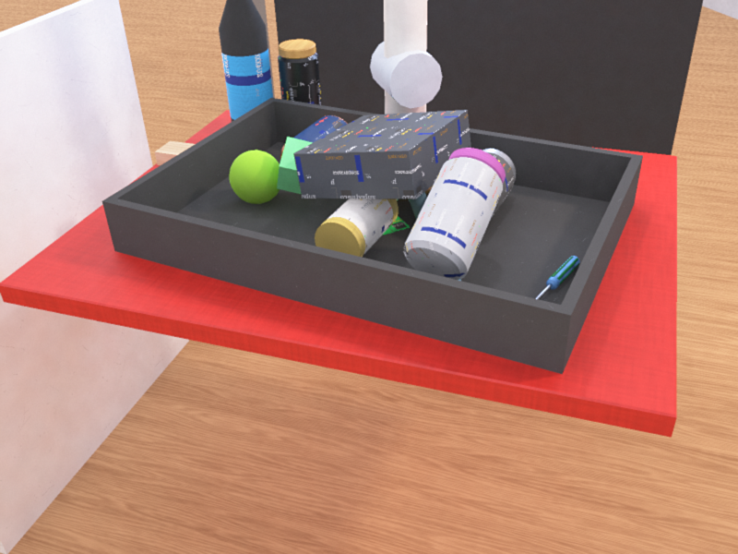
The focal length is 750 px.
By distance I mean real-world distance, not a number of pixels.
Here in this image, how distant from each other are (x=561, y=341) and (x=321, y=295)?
277 millimetres

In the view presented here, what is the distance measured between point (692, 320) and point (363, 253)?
1208 millimetres

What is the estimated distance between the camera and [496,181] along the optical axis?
0.86 m

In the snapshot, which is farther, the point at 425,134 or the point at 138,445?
the point at 138,445

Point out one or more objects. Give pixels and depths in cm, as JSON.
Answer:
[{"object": "jar", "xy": [299, 71], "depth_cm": 122.8}, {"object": "screwdriver", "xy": [560, 274], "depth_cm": 89.2}, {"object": "box", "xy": [382, 155], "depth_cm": 90.1}, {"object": "bottle", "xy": [356, 225], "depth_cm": 91.7}]

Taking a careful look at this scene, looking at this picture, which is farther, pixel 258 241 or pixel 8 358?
pixel 8 358

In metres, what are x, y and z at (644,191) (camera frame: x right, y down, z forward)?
(0.402, -0.125, 1.096)

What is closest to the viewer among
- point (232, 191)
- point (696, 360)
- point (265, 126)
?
point (232, 191)

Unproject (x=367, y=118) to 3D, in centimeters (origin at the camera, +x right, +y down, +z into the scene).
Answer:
(-0.2, -23.0, 109.1)

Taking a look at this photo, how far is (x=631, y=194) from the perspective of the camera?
1.00 m

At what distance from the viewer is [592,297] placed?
0.86 m

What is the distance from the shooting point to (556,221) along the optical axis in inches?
40.40

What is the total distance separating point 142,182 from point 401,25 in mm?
447

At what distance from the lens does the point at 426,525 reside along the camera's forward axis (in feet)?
4.44

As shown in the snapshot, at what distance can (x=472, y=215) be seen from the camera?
83.5cm

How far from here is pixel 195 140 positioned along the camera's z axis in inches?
51.28

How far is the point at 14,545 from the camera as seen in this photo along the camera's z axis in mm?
1343

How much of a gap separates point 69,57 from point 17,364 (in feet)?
1.74
